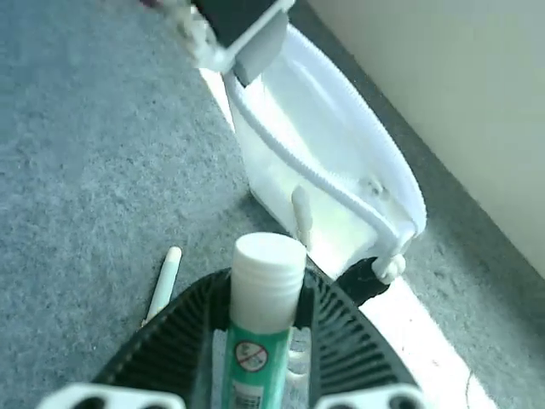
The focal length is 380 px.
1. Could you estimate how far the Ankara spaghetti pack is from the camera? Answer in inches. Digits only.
not in frame
2. Let me know the depth of the surface at [169, 373]. Answer in inches. Digits only.
3.2
3. If I'm looking through this camera, how far away is the glue stick? Answer in inches. Digits only.
4.5
